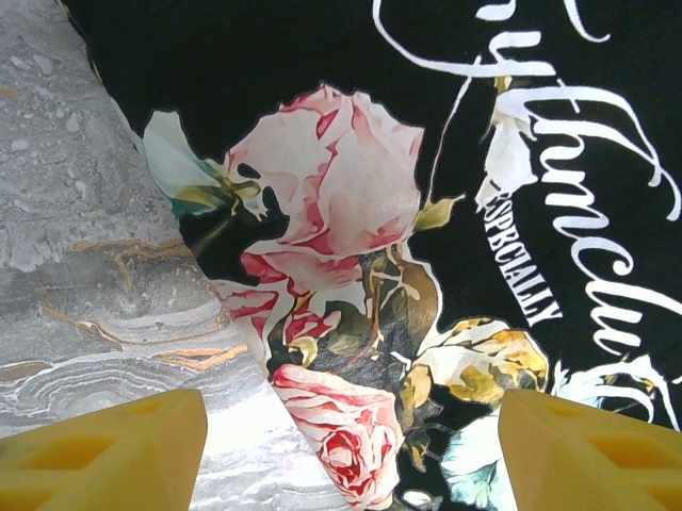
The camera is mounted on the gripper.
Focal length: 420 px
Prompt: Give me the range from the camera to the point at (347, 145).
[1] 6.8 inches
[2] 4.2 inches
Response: 2

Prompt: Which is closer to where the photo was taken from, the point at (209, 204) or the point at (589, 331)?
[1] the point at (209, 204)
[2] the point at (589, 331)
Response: 1

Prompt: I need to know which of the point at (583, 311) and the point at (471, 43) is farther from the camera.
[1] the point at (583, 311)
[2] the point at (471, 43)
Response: 1

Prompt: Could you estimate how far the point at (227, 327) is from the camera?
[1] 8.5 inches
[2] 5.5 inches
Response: 2

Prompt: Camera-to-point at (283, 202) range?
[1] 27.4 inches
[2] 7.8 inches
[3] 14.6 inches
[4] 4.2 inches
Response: 4

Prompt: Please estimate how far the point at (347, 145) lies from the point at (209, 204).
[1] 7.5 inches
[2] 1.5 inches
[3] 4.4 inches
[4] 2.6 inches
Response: 2

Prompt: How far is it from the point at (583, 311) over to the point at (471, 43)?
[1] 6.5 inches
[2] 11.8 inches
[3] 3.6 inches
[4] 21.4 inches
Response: 3

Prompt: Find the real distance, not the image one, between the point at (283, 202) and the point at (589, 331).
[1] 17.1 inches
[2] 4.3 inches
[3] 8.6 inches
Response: 2

